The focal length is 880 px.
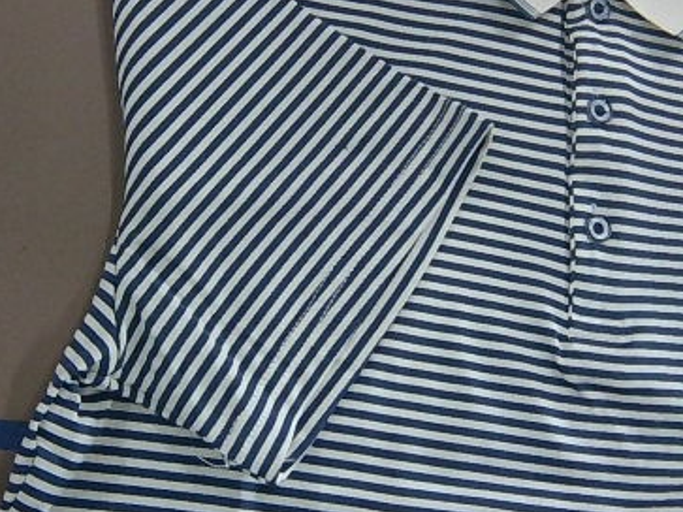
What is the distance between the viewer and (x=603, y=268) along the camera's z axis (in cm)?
35.8

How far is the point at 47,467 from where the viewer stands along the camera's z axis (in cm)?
29.8

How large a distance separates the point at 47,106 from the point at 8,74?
19 millimetres

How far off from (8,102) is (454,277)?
183mm

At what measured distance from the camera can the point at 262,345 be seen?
0.320 meters

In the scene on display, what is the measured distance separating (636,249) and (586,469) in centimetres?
9.3

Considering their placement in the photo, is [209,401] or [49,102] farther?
[49,102]

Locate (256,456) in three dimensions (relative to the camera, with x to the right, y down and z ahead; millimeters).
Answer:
(-29, 69, 302)

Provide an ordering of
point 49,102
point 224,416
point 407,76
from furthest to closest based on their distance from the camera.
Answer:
point 407,76 → point 49,102 → point 224,416

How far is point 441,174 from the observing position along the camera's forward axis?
1.141ft

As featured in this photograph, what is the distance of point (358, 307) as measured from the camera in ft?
1.086

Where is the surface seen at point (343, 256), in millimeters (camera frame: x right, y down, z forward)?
(1, 0, 335)

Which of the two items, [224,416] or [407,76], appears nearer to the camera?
[224,416]

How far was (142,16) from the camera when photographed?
1.107 feet

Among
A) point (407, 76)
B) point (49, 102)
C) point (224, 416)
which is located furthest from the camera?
point (407, 76)

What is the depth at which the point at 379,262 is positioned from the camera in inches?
13.29

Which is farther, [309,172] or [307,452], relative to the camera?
[309,172]

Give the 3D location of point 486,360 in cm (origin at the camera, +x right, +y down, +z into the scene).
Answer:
(5.6, 4.0, 33.9)

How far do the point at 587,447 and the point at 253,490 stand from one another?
0.424ft

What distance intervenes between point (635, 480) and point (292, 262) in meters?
0.155

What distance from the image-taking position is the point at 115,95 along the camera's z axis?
33.8 cm

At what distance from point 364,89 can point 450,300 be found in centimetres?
9.2

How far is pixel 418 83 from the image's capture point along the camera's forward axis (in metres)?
0.356
